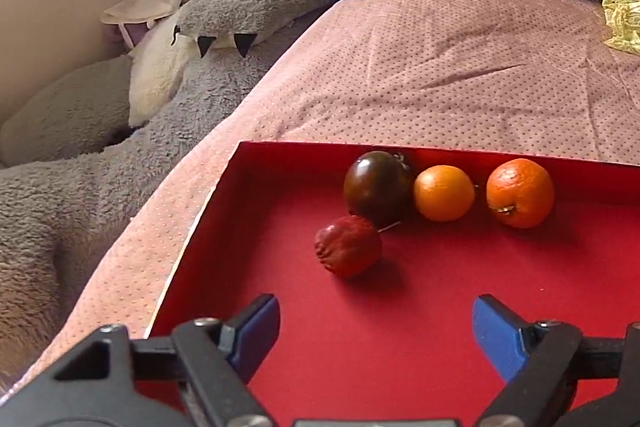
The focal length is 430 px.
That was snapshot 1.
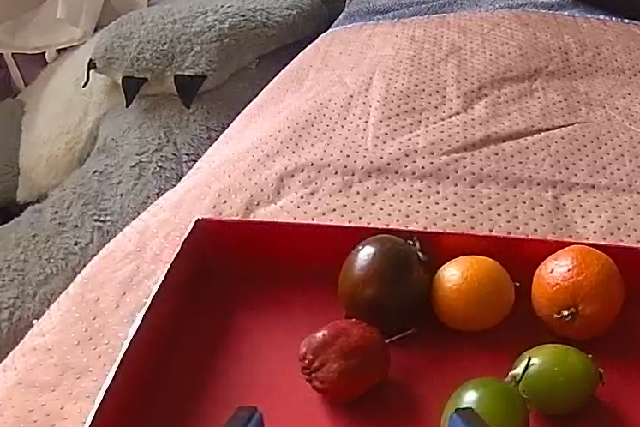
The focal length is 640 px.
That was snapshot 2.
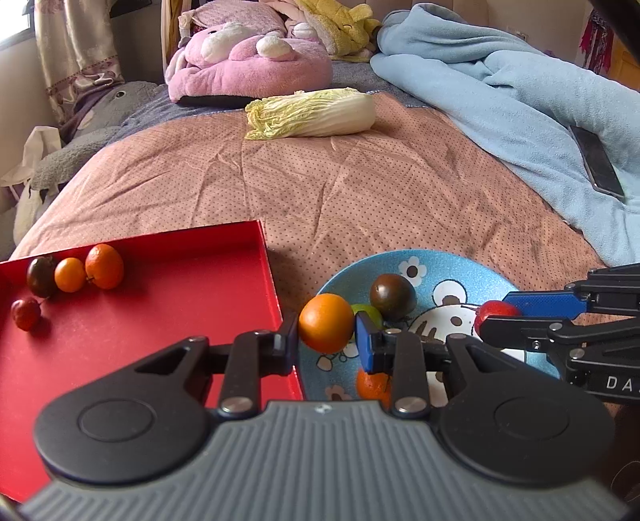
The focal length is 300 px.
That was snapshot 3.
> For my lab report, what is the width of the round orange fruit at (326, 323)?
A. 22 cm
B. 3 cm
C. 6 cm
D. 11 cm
B.
